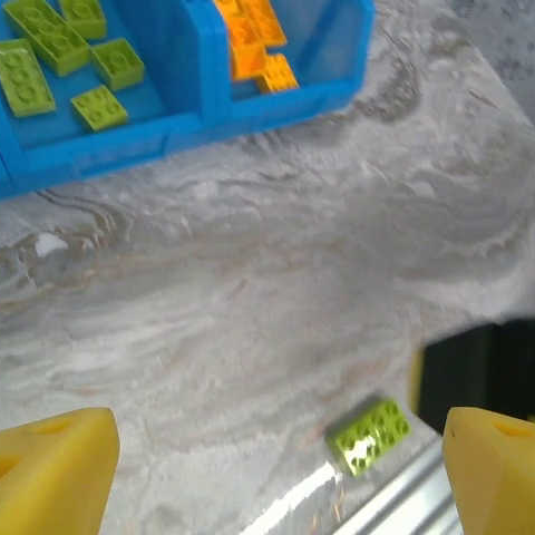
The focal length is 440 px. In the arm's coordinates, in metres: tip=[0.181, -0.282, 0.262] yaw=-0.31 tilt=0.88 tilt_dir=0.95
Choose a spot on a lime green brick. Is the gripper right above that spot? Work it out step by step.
Lime green brick: at (86, 17)
Going straight down, the gripper lands at: (163, 437)
Offset right in the picture ≈ -0.099 m
Offset up in the picture ≈ 0.332 m
Picture right, in the arm's axes = (cos(yaw), sin(yaw)) = (cos(-0.31), sin(-0.31)) = (0.952, -0.305)
Picture up, in the arm's axes = (-sin(yaw), cos(yaw)) = (0.305, 0.952)
Move = offset right * picture right + offset up * picture up = -0.099 * (0.952, -0.305) + 0.332 * (0.305, 0.952) = (0.007, 0.346) m
Goal = tip + move = (0.181, -0.282) + (0.007, 0.346) = (0.188, 0.064) m
Distance to move = sqrt(0.007^2 + 0.346^2) = 0.346 m
Lined up (within 0.02 m)? 0.346 >= 0.02, so no
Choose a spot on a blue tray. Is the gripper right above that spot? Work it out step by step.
Blue tray: at (187, 105)
Going straight down, the gripper lands at: (163, 437)
Offset right in the picture ≈ -0.009 m (as if seen from straight overhead; perspective puts the point's pixel right of the landing spot)
Offset up in the picture ≈ 0.245 m
Picture right, in the arm's axes = (cos(yaw), sin(yaw)) = (cos(-0.31), sin(-0.31)) = (0.952, -0.305)
Picture up, in the arm's axes = (-sin(yaw), cos(yaw)) = (0.305, 0.952)
Move = offset right * picture right + offset up * picture up = -0.009 * (0.952, -0.305) + 0.245 * (0.305, 0.952) = (0.066, 0.236) m
Goal = tip + move = (0.181, -0.282) + (0.066, 0.236) = (0.247, -0.046) m
Distance to move = sqrt(0.066^2 + 0.236^2) = 0.245 m
Lined up (within 0.02 m)? 0.245 >= 0.02, so no
